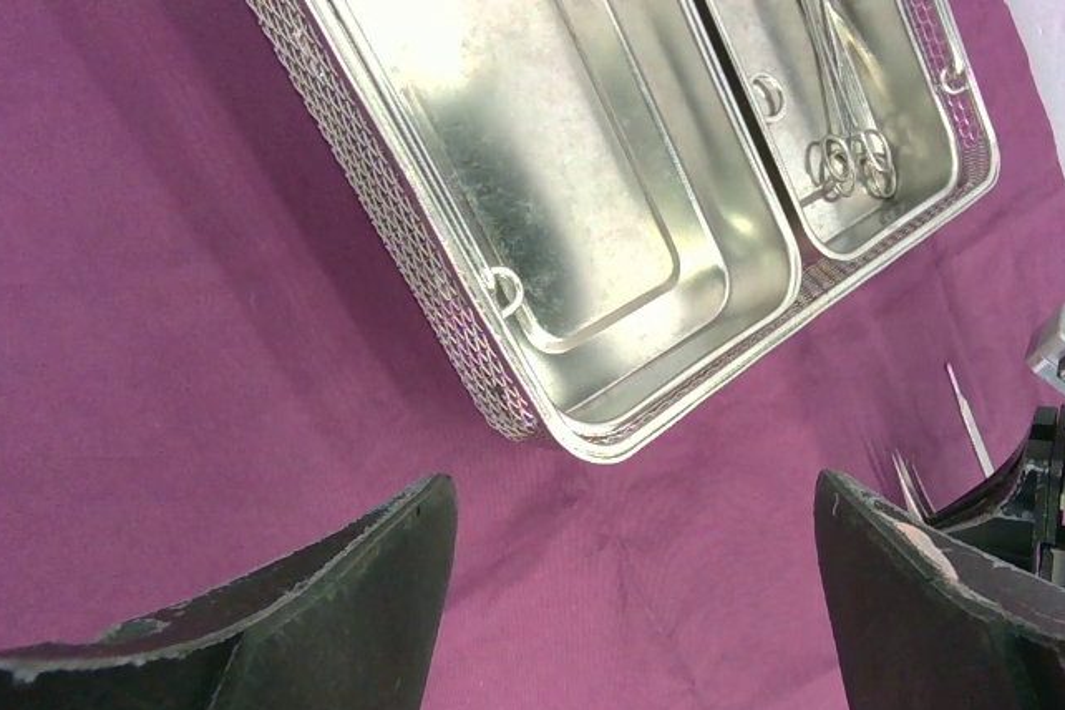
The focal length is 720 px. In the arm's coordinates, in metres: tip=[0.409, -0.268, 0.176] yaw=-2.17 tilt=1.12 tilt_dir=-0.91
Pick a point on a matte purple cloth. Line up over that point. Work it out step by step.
Matte purple cloth: pixel (193, 385)
Going straight down, the gripper lands at: (417, 499)
Gap right in the picture: about -0.078 m
Gap up in the picture: about 0.039 m
Picture right, in the arm's axes = (cos(yaw), sin(yaw)) = (cos(-2.17), sin(-2.17)) = (-0.564, -0.826)
Picture up, in the arm's axes = (-sin(yaw), cos(yaw)) = (0.826, -0.564)
Move = gap right * picture right + gap up * picture up = -0.078 * (-0.564, -0.826) + 0.039 * (0.826, -0.564) = (0.076, 0.042) m
Goal = tip + move = (0.409, -0.268) + (0.076, 0.042) = (0.485, -0.226) m
Distance to move = sqrt(0.076^2 + 0.042^2) = 0.087 m
Lined up to begin with (within 0.02 m)? 0.087 >= 0.02, so no
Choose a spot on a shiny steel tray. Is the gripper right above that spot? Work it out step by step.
Shiny steel tray: pixel (534, 123)
Going straight down, the gripper lands at: (417, 499)
Gap right in the picture: about 0.043 m
Gap up in the picture: about 0.165 m
Picture right, in the arm's axes = (cos(yaw), sin(yaw)) = (cos(-2.17), sin(-2.17)) = (-0.564, -0.826)
Picture up, in the arm's axes = (-sin(yaw), cos(yaw)) = (0.826, -0.564)
Move = gap right * picture right + gap up * picture up = 0.043 * (-0.564, -0.826) + 0.165 * (0.826, -0.564) = (0.112, -0.129) m
Goal = tip + move = (0.409, -0.268) + (0.112, -0.129) = (0.521, -0.397) m
Distance to move = sqrt(0.112^2 + (-0.129)^2) = 0.171 m
Lined up (within 0.02 m)? 0.171 >= 0.02, so no
